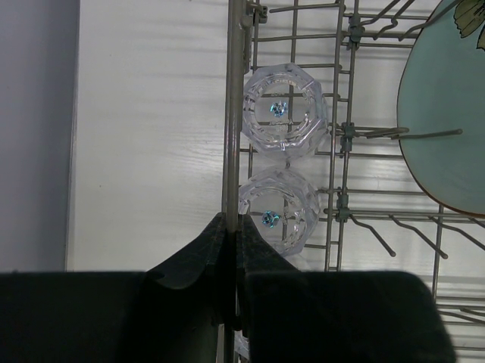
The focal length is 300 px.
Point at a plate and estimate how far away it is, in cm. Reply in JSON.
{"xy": [442, 88], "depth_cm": 26.3}
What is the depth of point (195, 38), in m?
0.354
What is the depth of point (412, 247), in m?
0.352
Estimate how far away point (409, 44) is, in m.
0.342
